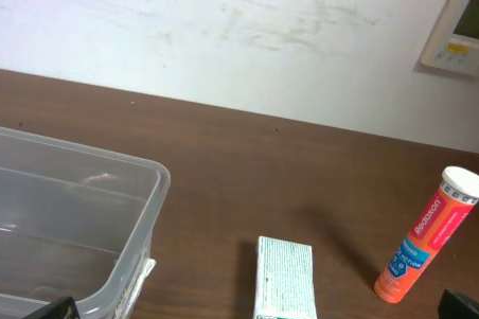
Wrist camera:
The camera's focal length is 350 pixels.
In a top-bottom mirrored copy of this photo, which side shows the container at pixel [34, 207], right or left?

Left.

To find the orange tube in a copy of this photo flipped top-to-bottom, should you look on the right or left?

Right.

